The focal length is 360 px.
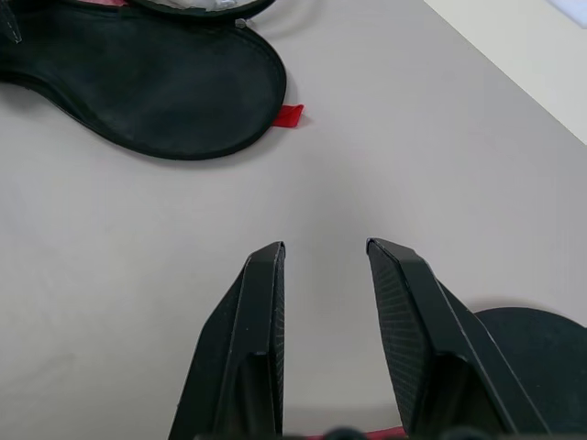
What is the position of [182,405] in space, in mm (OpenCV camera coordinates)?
(-17, 29, 57)

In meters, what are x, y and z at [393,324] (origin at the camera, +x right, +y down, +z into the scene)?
(0.023, 0.023, 0.078)

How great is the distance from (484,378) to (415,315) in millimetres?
14

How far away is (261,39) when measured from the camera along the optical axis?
32.1 cm

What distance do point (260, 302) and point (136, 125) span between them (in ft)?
0.790

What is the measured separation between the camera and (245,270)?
7.8 centimetres

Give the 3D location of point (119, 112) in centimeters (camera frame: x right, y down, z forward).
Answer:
(-12.6, -8.0, 26.7)

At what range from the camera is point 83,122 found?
259 mm

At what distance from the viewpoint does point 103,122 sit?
261 mm

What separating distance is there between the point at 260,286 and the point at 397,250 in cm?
3.5

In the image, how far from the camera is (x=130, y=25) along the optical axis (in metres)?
0.297

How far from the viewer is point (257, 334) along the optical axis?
0.063 metres

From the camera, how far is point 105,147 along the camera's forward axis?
262 millimetres

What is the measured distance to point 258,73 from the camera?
30.8cm

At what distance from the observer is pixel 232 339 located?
63 millimetres
